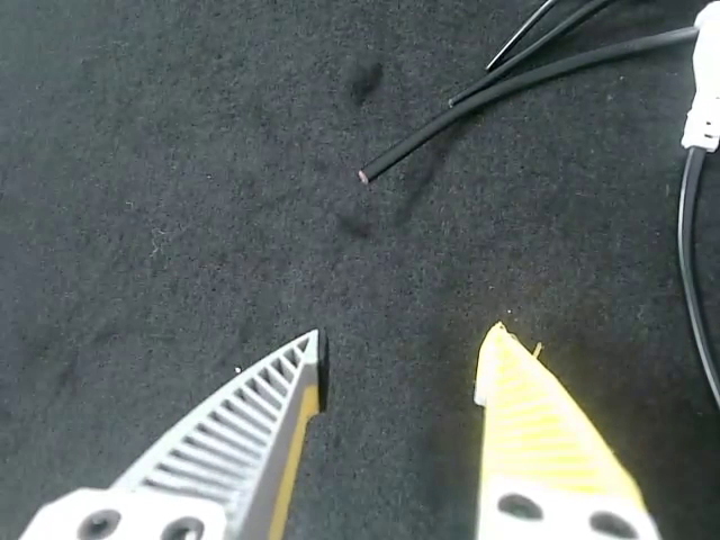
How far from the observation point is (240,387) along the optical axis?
0.104 meters

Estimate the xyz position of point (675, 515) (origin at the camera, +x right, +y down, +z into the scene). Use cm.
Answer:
(8.5, 6.5, 13.2)

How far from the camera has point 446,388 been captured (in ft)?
0.516

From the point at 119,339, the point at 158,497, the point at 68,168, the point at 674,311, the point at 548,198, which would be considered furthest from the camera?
the point at 68,168

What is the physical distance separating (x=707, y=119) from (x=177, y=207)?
18.7 centimetres

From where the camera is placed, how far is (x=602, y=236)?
160 millimetres

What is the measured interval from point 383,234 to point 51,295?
0.458 ft

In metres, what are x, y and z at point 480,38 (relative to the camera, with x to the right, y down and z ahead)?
(0.051, -0.085, 0.195)

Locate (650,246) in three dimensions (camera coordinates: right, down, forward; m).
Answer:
(0.091, -0.005, 0.155)

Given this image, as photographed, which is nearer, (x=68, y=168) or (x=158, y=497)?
(x=158, y=497)

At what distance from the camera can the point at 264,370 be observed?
0.362 ft

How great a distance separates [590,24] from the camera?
185 mm

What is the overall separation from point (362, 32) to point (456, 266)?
4.30 inches

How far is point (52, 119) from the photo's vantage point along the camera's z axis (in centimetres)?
24.5

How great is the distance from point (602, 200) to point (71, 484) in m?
0.204

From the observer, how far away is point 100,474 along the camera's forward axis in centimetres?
17.9

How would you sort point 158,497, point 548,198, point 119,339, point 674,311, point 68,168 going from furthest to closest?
point 68,168 → point 119,339 → point 548,198 → point 674,311 → point 158,497

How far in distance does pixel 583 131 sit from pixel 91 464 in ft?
0.672

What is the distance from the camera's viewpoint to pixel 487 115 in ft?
0.605

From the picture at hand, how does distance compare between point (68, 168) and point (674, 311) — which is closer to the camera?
point (674, 311)

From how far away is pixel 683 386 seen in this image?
0.141 m

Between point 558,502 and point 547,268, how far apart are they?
98 mm

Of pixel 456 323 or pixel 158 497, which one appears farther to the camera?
pixel 456 323
